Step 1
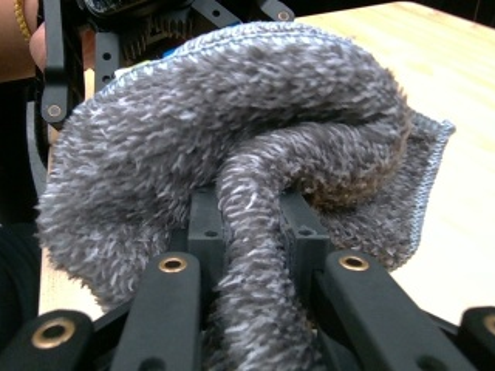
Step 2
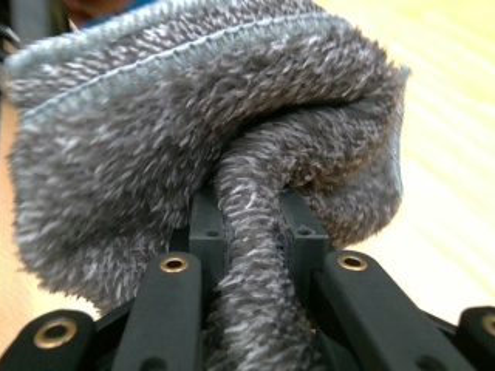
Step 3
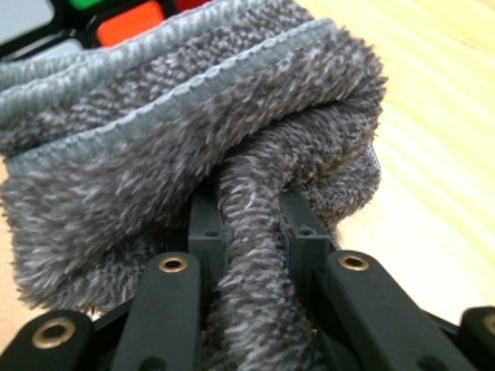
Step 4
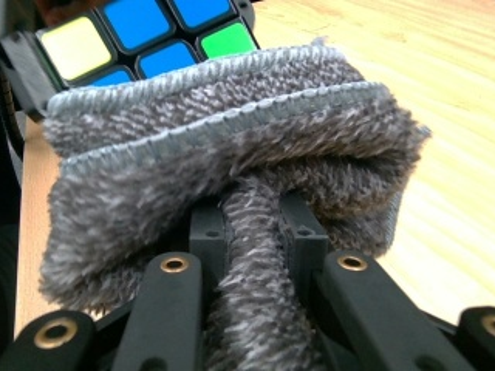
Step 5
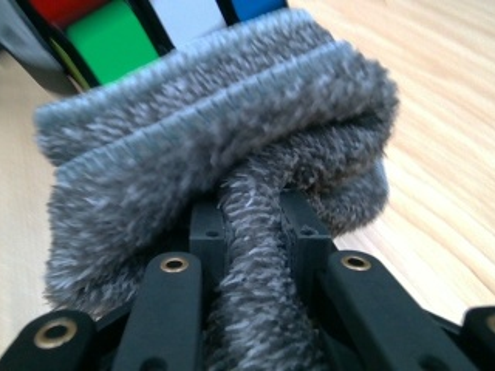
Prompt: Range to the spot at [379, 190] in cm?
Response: approximately 11.9 cm

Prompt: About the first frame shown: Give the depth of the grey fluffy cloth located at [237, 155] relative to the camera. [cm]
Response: approximately 8.9 cm

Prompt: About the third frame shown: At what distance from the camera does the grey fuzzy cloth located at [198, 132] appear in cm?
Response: approximately 8.1 cm

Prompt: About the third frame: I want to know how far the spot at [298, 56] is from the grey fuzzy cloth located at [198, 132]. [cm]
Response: approximately 3.2 cm

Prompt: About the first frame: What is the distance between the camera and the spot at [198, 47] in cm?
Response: approximately 8.3 cm

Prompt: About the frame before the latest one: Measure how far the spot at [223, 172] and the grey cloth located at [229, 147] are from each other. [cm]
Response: approximately 0.7 cm

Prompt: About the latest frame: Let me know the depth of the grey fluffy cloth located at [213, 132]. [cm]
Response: approximately 8.1 cm

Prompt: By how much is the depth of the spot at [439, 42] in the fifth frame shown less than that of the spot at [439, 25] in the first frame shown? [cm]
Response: 19.5 cm

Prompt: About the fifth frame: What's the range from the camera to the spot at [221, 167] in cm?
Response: approximately 8.8 cm

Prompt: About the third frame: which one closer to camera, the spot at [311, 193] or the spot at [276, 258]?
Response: the spot at [276, 258]

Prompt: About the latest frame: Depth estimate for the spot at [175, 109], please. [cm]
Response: approximately 8.3 cm

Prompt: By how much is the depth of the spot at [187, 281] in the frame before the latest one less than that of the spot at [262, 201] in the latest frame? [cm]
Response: 2.2 cm

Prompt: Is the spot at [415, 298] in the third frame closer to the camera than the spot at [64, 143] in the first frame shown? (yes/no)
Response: no

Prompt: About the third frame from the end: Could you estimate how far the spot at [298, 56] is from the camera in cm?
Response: approximately 8.7 cm

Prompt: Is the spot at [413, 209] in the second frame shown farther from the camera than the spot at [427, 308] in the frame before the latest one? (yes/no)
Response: yes

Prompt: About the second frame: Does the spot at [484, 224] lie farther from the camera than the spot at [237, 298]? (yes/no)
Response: yes

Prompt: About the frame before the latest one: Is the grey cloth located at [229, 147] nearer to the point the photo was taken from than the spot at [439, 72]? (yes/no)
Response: yes

